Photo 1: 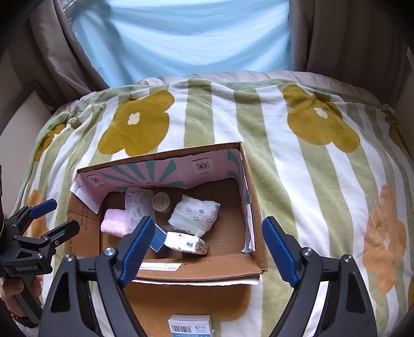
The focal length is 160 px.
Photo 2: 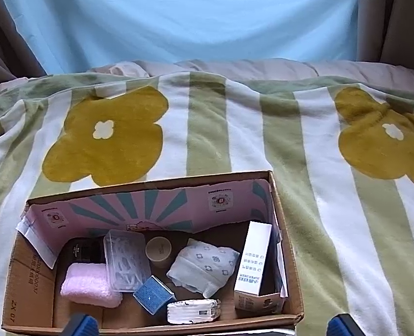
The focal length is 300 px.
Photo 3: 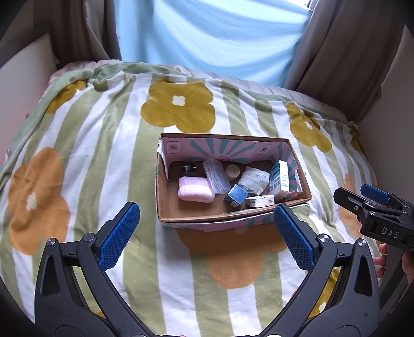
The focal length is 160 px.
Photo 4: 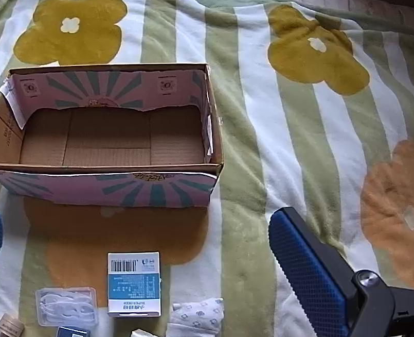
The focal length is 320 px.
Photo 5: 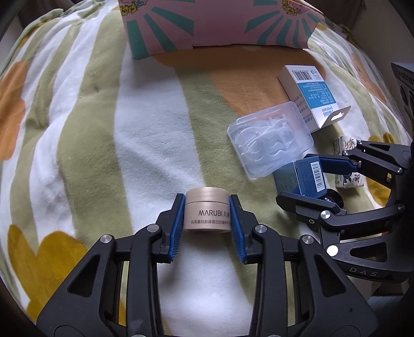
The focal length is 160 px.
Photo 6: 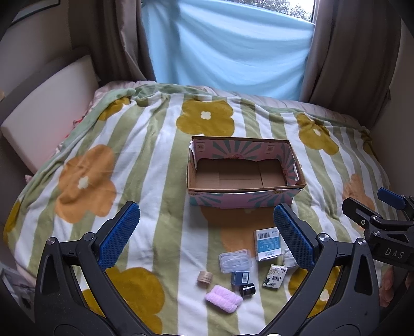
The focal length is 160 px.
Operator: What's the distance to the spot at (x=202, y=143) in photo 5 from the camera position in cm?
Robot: 14.7 cm.
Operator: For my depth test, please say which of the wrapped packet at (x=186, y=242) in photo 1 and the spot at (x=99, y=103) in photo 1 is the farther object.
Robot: The spot at (x=99, y=103) in photo 1.
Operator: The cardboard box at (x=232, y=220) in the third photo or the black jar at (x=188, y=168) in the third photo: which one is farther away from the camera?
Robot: The black jar.
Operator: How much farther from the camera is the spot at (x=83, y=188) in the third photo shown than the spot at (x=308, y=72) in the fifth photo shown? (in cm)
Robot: 15.3 cm.
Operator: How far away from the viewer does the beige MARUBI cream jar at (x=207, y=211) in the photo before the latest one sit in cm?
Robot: 9.9 cm.
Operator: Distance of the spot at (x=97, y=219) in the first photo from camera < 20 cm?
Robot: No.
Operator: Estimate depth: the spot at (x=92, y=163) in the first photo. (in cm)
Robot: 34.6 cm.
